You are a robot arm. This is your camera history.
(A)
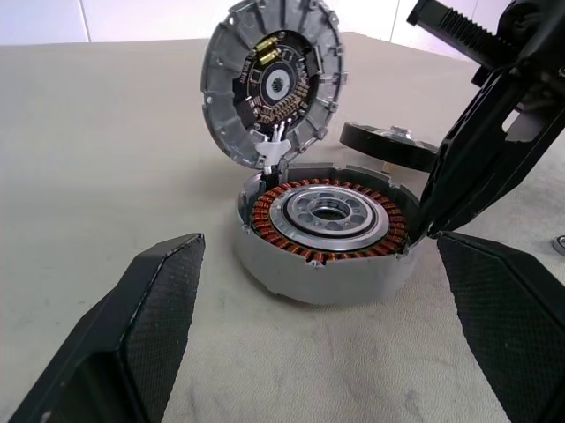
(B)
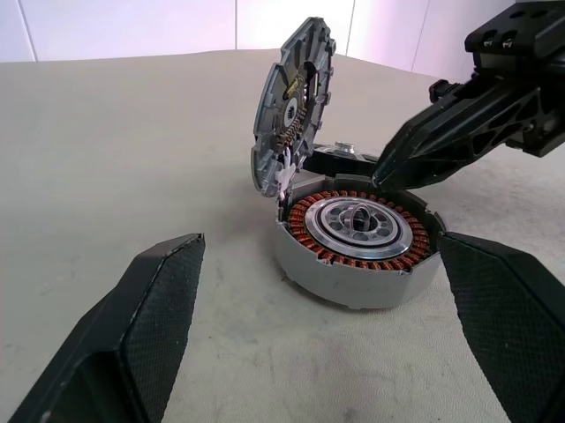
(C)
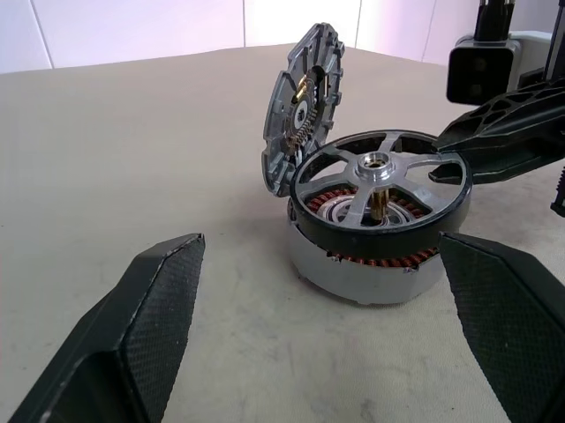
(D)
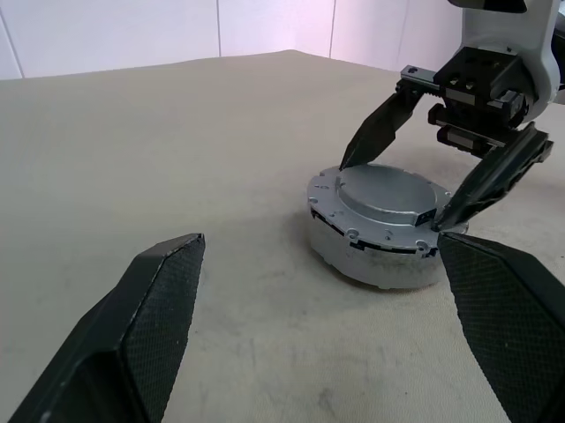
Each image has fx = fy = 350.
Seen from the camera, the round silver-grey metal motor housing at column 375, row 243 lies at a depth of 7 inches.
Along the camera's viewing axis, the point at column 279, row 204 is 10 inches out.
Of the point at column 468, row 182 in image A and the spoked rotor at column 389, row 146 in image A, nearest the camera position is the point at column 468, row 182 in image A.
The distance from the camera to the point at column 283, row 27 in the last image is 32 inches.
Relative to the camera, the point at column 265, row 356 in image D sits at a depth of 6 inches.
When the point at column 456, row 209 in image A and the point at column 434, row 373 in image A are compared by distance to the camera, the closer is the point at column 434, row 373 in image A.
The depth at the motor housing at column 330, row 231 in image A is 6 inches.
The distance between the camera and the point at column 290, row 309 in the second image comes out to 6 inches.
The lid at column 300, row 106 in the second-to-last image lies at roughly 6 inches from the camera.
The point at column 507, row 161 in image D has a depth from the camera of 7 inches.
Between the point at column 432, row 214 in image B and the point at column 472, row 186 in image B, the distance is 5 inches.
